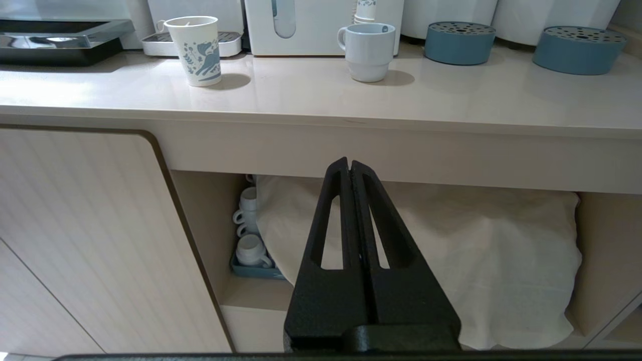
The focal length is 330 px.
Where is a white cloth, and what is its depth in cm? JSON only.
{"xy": [493, 233], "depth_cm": 67.1}
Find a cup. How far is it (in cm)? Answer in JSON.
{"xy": [366, 39], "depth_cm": 47.7}
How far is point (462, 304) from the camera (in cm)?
71.0
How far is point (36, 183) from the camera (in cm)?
55.4
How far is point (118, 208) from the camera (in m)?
0.570
